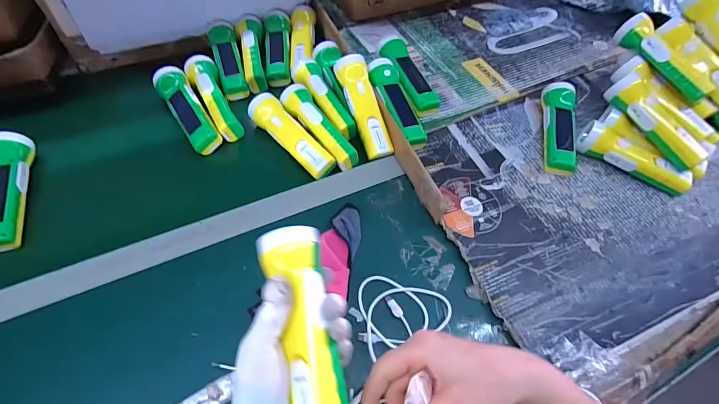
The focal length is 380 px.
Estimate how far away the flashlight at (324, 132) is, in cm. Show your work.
Edges: (287, 87), (351, 168)
True size ~ 16.5 cm
Apparent size = sqrt((351 - 287)**2 + (168 - 87)**2) = 103 px
Distance = focal length * true size / apparent size = 380 * 16.5 / 103 = 60.9 cm
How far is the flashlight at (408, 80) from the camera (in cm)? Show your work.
Edges: (385, 38), (433, 112)
True size ~ 15.4 cm
Apparent size = sqrt((433 - 385)**2 + (112 - 38)**2) = 88 px
Distance = focal length * true size / apparent size = 380 * 15.4 / 88 = 66.5 cm
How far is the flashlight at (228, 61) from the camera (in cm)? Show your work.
Edges: (218, 21), (237, 100)
True size ~ 14.8 cm
Apparent size = sqrt((237 - 218)**2 + (100 - 21)**2) = 81 px
Distance = focal length * true size / apparent size = 380 * 14.8 / 81 = 69.4 cm
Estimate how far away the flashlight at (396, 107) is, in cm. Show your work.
Edges: (375, 58), (420, 148)
True size ~ 16.4 cm
Apparent size = sqrt((420 - 375)**2 + (148 - 58)**2) = 101 px
Distance = focal length * true size / apparent size = 380 * 16.4 / 101 = 61.7 cm
